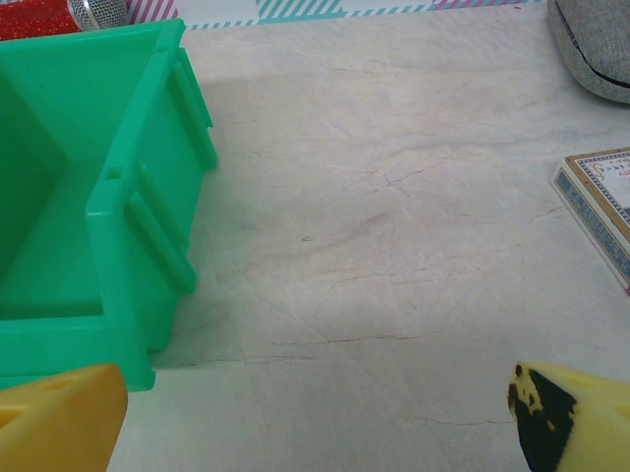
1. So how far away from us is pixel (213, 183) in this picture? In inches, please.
9.4 in
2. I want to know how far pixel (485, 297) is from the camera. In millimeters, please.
171 mm
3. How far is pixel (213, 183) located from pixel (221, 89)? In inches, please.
4.3 in
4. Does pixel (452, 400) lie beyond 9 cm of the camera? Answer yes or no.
yes
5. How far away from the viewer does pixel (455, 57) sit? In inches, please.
11.6 in
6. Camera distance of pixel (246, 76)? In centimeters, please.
31.5 cm
